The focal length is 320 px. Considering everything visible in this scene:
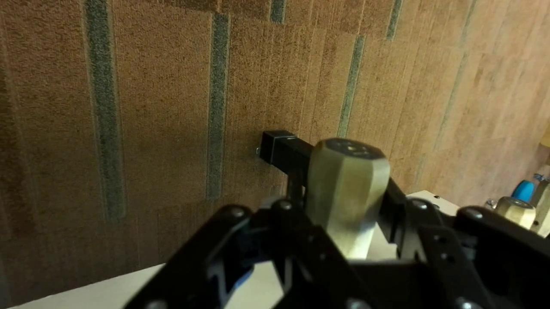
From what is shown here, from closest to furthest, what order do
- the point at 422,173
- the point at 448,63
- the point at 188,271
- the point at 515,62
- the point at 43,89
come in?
the point at 188,271 < the point at 43,89 < the point at 448,63 < the point at 422,173 < the point at 515,62

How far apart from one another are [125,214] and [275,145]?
0.508 metres

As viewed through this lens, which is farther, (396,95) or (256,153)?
(396,95)

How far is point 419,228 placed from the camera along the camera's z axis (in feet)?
0.344

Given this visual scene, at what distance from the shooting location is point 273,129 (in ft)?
3.770

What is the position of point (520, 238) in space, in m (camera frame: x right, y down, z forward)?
(0.080, 0.027, 0.104)

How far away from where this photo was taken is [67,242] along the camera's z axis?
86.9cm

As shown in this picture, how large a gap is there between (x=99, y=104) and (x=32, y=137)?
162 millimetres

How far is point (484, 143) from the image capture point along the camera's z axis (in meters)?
2.363

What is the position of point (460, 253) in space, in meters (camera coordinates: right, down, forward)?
(0.053, 0.028, 0.091)

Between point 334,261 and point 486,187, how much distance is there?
3.210 metres

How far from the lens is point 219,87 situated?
3.159ft

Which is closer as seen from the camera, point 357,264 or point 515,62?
point 357,264

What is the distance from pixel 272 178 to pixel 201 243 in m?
1.122

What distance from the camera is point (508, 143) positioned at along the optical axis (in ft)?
8.702

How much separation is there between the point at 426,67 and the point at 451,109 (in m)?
0.465

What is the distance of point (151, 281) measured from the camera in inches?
3.31

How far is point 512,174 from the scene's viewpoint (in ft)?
9.925

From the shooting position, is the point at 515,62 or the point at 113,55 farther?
the point at 515,62

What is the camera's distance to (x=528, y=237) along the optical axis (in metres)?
0.105

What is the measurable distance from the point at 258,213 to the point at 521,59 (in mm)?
2726

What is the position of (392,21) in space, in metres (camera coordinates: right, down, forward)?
(0.478, -0.558, 1.313)

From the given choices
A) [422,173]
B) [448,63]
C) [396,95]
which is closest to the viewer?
[396,95]
